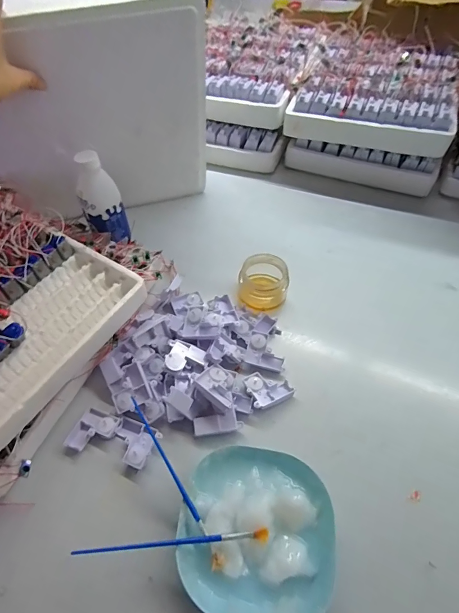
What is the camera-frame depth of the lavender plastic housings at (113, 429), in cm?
38.4
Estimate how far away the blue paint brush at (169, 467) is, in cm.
33.3
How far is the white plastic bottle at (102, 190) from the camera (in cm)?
50.3
